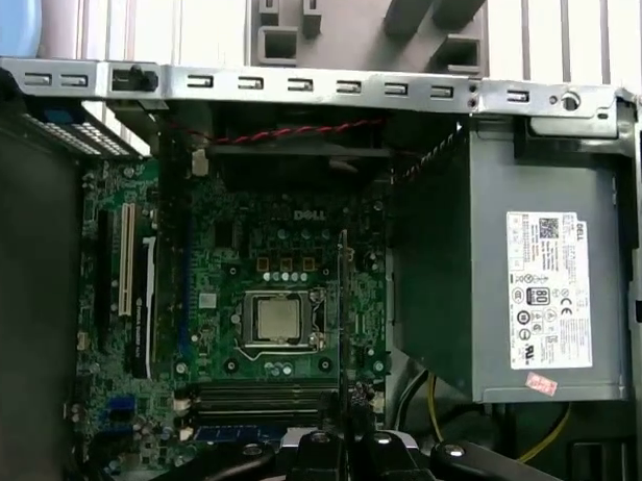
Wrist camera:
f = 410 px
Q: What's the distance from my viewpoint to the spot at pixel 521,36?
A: 385 millimetres.
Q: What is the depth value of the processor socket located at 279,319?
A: 327 millimetres.
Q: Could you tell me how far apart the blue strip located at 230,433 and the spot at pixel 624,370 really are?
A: 259 millimetres.
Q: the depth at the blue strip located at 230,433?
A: 311 millimetres.
